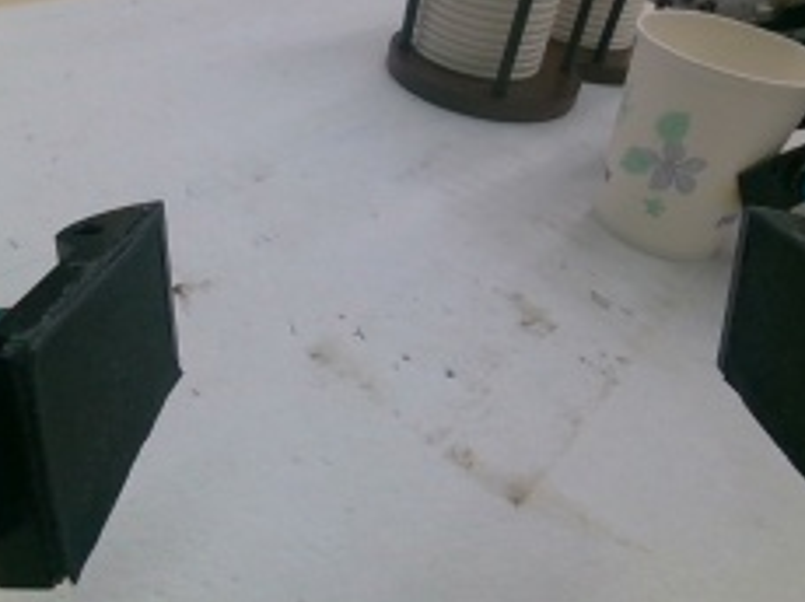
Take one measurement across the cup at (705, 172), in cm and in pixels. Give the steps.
Actual size ~ 10.1 cm
Edges: (684, 259), (742, 21)
Apparent size = sqrt((742 - 684)**2 + (259 - 21)**2) = 245 px
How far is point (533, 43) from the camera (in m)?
0.392
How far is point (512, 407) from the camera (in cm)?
22.1
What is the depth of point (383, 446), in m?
0.202
